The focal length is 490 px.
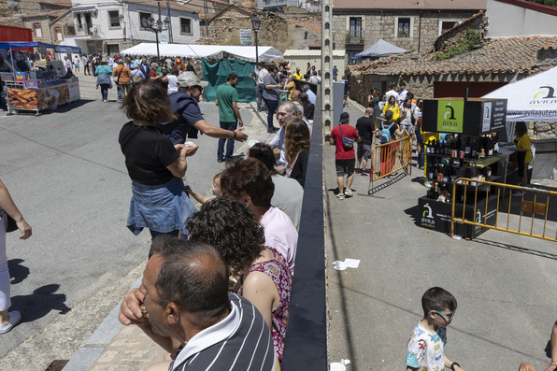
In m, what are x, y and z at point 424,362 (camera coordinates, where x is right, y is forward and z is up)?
(0.92, 2.93, -1.11)

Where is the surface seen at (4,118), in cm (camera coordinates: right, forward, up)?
(-875, 1768, 216)

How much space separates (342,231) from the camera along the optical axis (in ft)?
27.4

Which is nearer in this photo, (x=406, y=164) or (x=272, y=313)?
(x=272, y=313)

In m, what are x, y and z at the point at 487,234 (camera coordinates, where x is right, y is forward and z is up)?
(3.62, 8.00, -0.83)

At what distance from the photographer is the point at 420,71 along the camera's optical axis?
21.0 metres

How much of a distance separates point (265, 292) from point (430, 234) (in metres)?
6.38

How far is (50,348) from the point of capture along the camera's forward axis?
451cm

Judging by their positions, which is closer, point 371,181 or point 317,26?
point 371,181

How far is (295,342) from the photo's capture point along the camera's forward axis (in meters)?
1.74

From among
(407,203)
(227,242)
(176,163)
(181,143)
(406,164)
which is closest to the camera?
(227,242)

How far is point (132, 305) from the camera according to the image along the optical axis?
214 centimetres

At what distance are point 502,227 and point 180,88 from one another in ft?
23.8

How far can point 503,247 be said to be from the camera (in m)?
7.38

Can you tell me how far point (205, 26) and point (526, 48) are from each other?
3852 centimetres

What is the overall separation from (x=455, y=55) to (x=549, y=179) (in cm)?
1330

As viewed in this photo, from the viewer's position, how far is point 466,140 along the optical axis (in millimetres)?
8483

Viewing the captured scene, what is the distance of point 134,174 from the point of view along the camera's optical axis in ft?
13.7

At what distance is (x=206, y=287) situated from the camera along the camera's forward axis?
62.6 inches

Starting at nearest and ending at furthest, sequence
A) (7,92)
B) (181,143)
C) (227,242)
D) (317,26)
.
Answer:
1. (227,242)
2. (181,143)
3. (7,92)
4. (317,26)

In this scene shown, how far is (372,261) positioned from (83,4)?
52.5 metres

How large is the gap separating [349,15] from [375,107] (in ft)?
83.8

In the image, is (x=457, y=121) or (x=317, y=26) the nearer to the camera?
(x=457, y=121)
